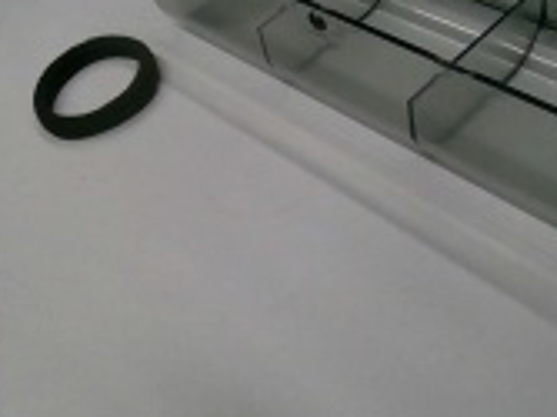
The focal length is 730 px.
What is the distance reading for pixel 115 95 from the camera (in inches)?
10.21

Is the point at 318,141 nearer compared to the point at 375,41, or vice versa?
the point at 375,41

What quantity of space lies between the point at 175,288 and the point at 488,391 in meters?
0.086

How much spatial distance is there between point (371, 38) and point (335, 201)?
48 millimetres

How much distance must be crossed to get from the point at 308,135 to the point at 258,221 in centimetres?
3.5

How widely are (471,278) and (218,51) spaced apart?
0.428 feet

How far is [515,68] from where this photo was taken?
0.703 feet

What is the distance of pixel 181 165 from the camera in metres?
0.229

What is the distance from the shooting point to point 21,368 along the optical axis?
0.193 meters

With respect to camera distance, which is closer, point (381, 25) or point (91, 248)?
point (91, 248)

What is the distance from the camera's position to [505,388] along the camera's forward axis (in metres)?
0.162

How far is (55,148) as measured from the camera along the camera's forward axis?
24.8 cm

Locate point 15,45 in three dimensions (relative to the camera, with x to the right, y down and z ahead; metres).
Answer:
(-0.109, -0.067, 0.296)

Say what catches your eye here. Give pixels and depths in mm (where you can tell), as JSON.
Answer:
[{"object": "box", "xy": [535, 8], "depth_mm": 208}, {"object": "band", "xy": [98, 85]}]

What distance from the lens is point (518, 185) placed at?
183 millimetres

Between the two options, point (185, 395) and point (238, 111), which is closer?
point (185, 395)

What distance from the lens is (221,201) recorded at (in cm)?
21.6

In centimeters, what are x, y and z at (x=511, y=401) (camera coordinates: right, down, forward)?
(5.1, 4.3, 15.9)
